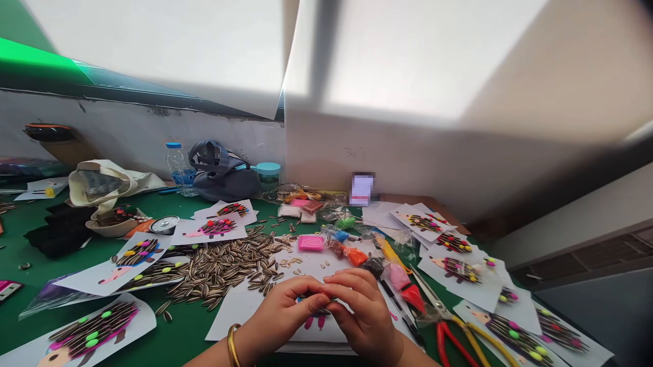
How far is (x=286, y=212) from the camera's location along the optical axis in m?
0.510

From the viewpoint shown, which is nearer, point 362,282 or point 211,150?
point 362,282

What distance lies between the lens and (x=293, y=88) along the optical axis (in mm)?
394

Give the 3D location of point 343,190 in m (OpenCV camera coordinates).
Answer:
(0.093, 0.020, 0.640)

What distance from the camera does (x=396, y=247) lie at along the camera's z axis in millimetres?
436

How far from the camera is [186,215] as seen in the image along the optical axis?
2.001ft

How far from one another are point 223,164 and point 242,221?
0.220 m

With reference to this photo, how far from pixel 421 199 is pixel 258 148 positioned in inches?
26.22

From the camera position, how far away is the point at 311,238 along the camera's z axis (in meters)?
0.428

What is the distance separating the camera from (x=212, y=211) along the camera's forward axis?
18.56 inches

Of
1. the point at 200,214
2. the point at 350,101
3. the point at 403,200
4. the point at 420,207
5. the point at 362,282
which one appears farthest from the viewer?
the point at 403,200

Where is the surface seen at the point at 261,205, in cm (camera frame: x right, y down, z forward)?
(-18.1, 7.8, 50.6)

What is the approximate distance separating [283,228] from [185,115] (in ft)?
1.668

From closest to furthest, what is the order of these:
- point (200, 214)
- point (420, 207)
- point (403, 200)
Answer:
point (200, 214), point (420, 207), point (403, 200)

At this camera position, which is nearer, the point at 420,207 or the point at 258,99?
the point at 258,99

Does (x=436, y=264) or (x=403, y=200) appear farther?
(x=403, y=200)

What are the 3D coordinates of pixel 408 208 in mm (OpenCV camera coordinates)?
(302, 100, 553)

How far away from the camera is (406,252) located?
0.441m

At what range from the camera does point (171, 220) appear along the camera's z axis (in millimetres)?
415

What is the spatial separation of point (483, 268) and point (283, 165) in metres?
0.643

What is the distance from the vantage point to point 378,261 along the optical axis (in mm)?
383

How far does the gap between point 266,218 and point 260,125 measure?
370mm

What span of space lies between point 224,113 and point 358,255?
611mm
